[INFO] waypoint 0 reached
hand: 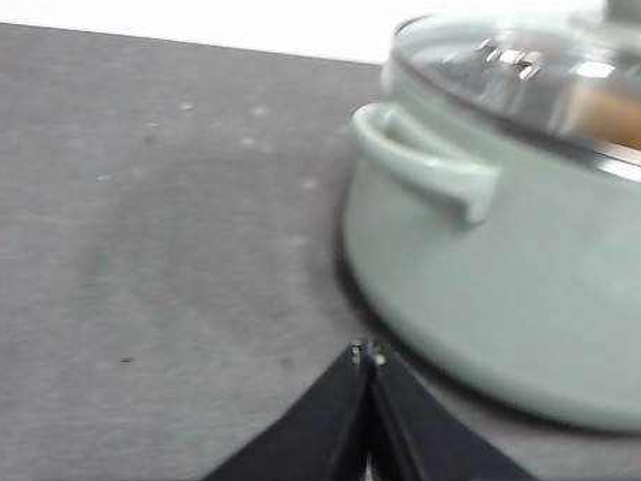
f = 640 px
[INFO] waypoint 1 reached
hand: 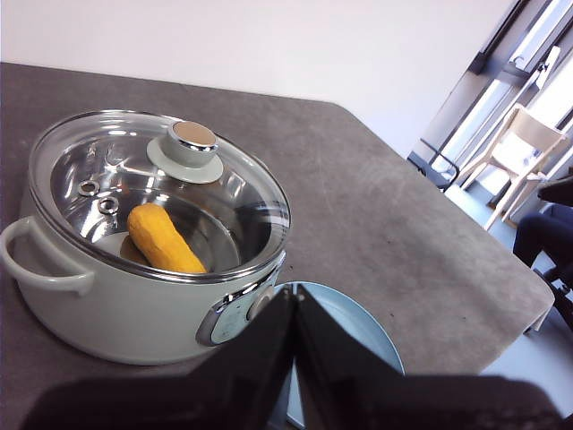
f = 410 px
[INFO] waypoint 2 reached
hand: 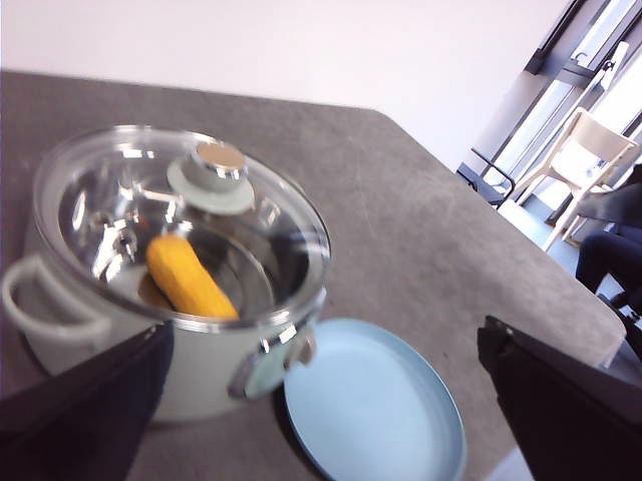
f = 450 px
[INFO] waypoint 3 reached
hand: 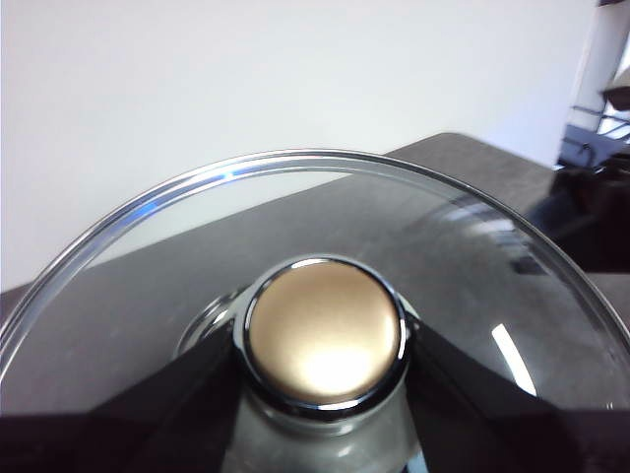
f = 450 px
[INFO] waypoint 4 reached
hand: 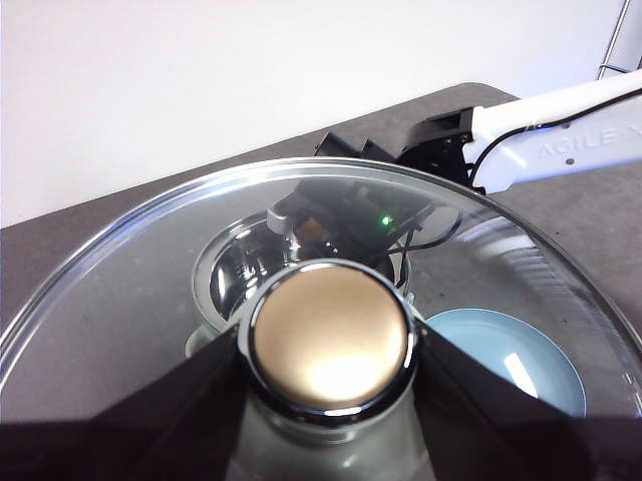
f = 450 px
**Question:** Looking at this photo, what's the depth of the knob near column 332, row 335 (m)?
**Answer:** 0.105 meters

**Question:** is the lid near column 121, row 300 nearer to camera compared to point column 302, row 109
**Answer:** Yes

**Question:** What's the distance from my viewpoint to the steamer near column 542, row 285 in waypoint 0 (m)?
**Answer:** 0.253 meters

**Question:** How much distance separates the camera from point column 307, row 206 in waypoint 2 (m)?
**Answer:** 0.468 meters

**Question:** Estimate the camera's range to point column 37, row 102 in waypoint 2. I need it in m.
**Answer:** 0.634 meters

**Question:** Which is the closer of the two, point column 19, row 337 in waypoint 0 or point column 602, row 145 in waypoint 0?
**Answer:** Point column 602, row 145 in waypoint 0

